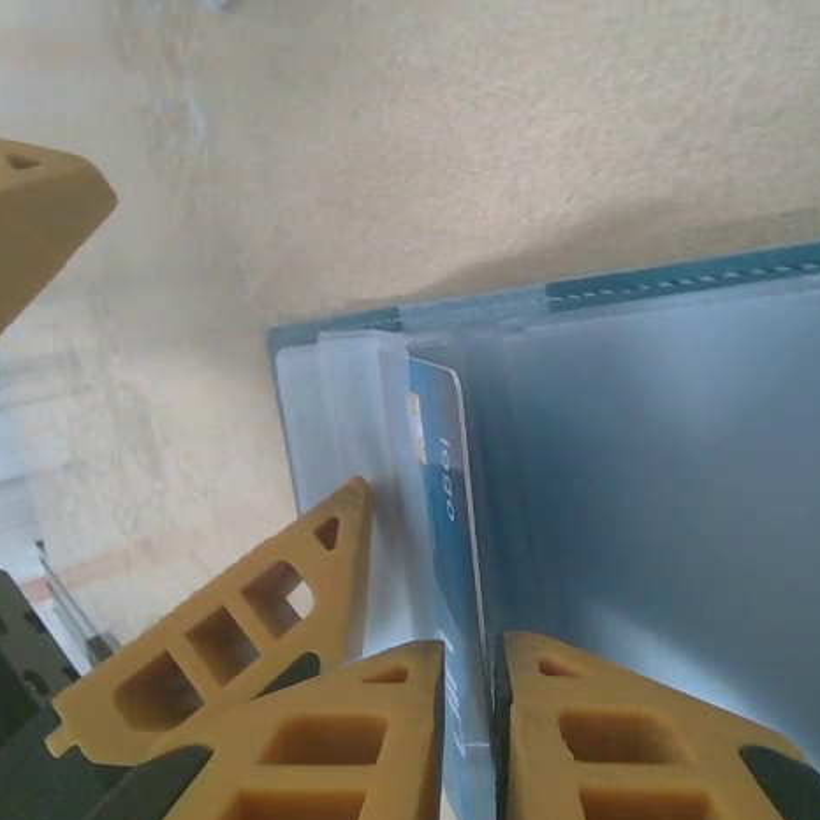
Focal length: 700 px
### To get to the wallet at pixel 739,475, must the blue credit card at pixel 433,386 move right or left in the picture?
right

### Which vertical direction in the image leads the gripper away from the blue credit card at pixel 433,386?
down

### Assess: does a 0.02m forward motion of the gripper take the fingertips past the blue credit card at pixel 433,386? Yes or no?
no

